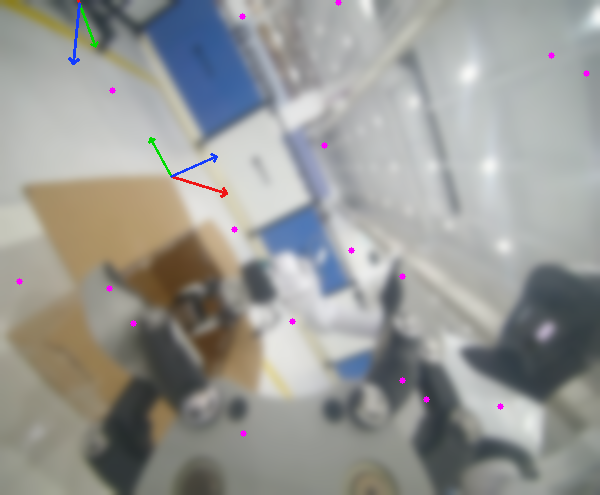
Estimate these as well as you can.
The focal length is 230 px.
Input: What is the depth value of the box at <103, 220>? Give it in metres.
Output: 0.27 m.
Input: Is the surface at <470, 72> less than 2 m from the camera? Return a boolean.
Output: False
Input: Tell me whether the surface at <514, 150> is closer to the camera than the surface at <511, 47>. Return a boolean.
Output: False
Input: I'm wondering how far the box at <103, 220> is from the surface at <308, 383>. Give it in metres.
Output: Roughly 3.52 m in a straight line.
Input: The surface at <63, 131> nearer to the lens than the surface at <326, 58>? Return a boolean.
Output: True
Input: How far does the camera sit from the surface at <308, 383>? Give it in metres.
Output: I'd estimate 3.17 m.
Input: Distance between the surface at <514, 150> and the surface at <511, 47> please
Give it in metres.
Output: Just about 1.65 m.
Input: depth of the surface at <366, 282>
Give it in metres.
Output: 6.45 m, roughly.
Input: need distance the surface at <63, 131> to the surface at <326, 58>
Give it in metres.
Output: ~8.18 m
